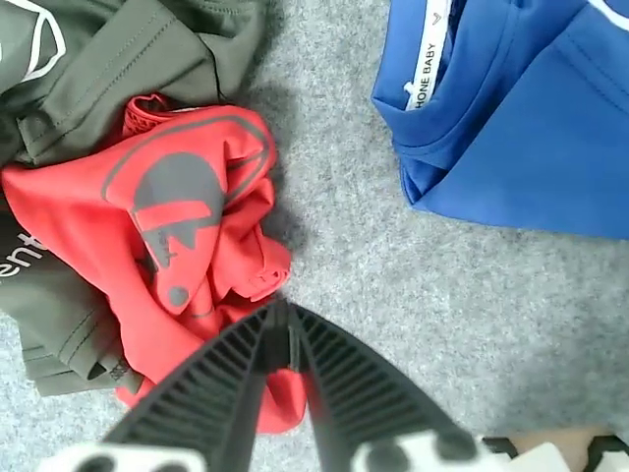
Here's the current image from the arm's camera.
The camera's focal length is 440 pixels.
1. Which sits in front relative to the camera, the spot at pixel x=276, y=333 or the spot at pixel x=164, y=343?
The spot at pixel x=276, y=333.
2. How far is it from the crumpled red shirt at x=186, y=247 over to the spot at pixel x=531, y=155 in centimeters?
15.8 cm.
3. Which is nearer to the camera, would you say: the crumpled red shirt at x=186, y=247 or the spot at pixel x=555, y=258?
The crumpled red shirt at x=186, y=247.
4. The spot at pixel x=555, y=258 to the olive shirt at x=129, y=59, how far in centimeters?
22.5 cm.
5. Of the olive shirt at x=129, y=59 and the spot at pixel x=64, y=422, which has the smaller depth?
The olive shirt at x=129, y=59.
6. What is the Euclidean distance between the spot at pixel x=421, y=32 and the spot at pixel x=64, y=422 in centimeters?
31.8 cm.
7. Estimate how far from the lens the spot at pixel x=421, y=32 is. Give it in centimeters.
19.6 cm.
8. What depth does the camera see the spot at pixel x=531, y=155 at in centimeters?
20.0 cm.
